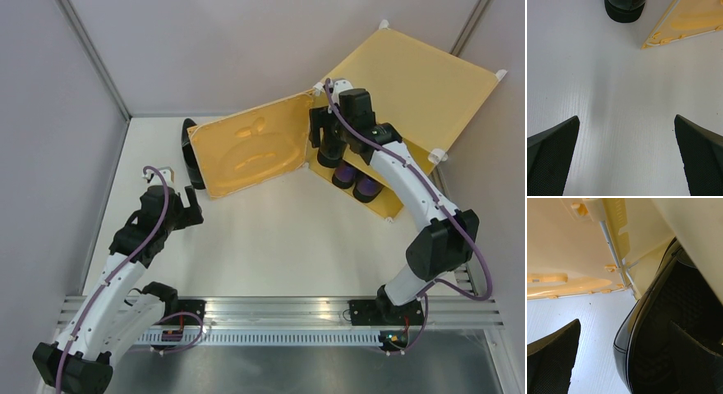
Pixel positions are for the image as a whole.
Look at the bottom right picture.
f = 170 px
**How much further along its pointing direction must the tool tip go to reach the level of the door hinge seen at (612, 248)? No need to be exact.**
2 in

